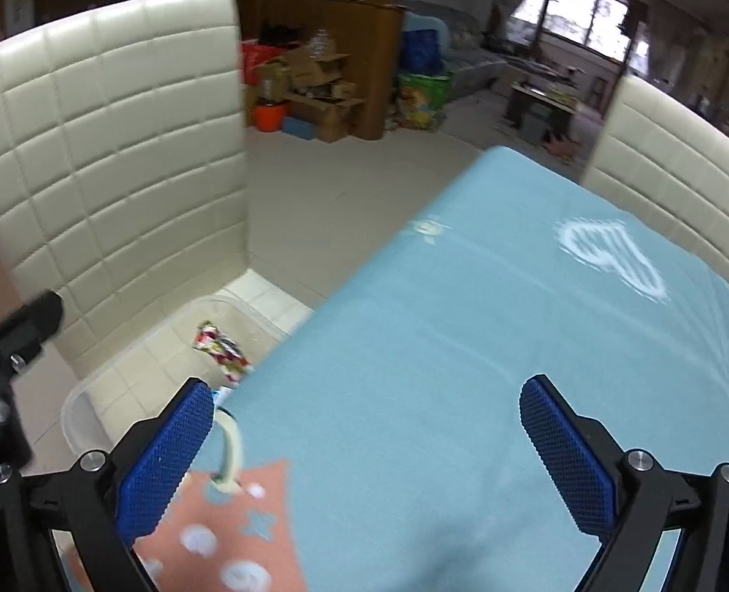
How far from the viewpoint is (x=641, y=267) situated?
366 millimetres

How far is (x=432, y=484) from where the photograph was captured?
0.186 meters

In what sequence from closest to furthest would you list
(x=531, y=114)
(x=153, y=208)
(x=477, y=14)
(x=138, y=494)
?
1. (x=138, y=494)
2. (x=153, y=208)
3. (x=531, y=114)
4. (x=477, y=14)

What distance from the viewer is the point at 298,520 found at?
0.164 m

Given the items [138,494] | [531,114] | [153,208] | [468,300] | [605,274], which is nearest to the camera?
[138,494]

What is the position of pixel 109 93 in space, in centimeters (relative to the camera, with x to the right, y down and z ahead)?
(-29.4, -22.8, 31.3)

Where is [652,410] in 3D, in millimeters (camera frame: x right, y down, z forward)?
(233, 96, 232)

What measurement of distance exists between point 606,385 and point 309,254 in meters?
1.275

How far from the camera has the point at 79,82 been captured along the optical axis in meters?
0.275

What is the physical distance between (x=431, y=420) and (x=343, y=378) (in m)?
0.059

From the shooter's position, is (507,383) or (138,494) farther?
(507,383)

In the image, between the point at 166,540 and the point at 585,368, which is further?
the point at 585,368

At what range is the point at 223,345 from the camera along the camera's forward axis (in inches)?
17.56

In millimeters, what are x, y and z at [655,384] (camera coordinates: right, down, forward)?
(251, 80, 249)

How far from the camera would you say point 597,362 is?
0.260m

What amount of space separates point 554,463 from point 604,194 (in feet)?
2.080

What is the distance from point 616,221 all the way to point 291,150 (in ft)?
6.169

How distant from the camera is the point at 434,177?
1.993 m

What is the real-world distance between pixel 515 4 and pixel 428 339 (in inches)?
235.33

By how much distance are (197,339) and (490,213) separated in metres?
0.375

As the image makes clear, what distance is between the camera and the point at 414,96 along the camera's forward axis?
2247mm

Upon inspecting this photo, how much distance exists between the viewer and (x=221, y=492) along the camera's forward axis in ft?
0.547

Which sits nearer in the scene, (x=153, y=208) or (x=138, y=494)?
(x=138, y=494)
